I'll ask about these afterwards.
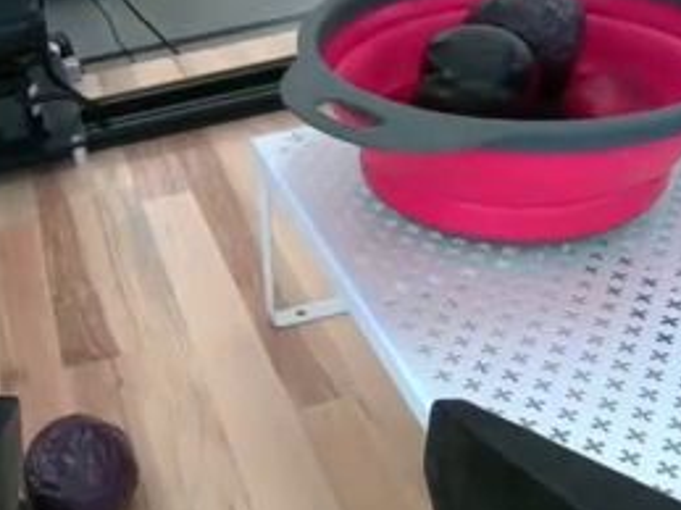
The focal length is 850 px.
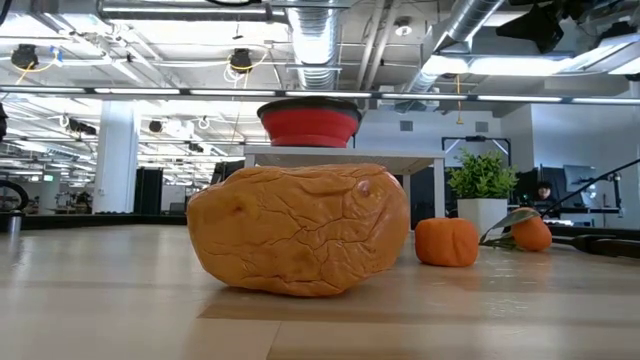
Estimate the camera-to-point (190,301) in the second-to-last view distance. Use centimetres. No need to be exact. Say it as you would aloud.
sixty-one centimetres
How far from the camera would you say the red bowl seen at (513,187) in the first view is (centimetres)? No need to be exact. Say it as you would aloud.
thirty-seven centimetres
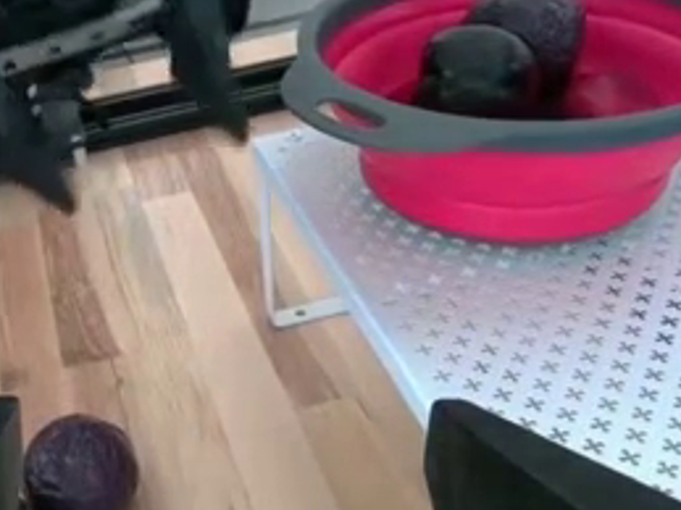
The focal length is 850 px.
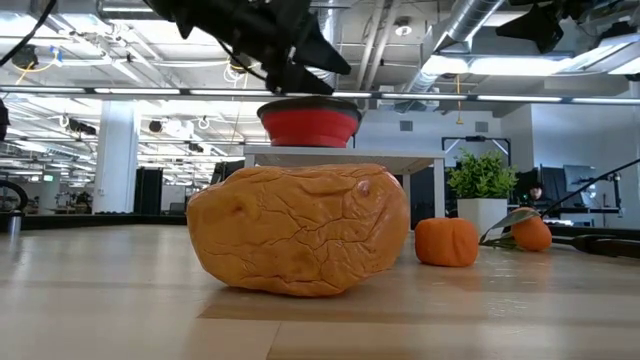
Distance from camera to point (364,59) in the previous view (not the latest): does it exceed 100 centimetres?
no
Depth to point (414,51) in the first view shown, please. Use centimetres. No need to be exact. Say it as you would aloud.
forty-nine centimetres
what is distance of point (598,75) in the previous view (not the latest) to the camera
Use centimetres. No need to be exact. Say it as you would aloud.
forty-seven centimetres
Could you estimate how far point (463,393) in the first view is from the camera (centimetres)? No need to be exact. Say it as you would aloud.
thirty-five centimetres
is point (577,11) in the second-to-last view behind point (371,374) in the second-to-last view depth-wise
no
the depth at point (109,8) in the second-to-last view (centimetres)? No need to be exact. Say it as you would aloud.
thirty-six centimetres
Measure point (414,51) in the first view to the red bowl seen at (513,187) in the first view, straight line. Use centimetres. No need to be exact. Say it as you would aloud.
fifteen centimetres
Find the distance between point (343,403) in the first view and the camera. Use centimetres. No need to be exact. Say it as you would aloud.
fifty-three centimetres
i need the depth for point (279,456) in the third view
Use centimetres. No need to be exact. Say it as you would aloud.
forty-nine centimetres
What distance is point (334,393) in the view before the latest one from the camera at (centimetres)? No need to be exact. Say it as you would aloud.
fifty-three centimetres
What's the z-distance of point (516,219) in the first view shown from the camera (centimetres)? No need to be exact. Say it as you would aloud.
forty centimetres
